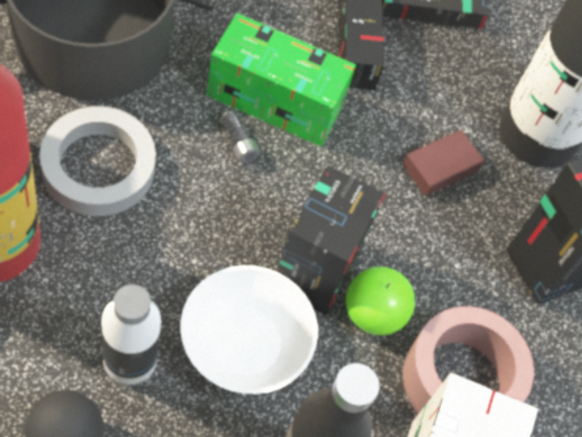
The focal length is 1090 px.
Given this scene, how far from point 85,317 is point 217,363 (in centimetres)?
12.9

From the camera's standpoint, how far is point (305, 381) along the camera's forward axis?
100.3 cm

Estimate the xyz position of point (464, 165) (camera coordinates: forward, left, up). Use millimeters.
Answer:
(1114, -177, 54)

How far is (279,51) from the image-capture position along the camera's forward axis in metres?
1.086

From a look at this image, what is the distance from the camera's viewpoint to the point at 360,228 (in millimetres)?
952

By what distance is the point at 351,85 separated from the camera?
116.2 centimetres

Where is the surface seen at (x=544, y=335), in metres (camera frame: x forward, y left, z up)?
(1.060, -0.245, -0.113)

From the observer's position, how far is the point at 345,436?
2.646 feet

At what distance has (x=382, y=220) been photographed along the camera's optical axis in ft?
3.594

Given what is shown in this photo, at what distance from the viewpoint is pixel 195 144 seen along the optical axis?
1106mm

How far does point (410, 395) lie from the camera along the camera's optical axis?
1.004 m

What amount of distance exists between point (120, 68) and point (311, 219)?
27.1 centimetres

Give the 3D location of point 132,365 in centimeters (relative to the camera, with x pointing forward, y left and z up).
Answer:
(93.6, 13.6, -12.7)

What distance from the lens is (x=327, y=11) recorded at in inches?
47.76
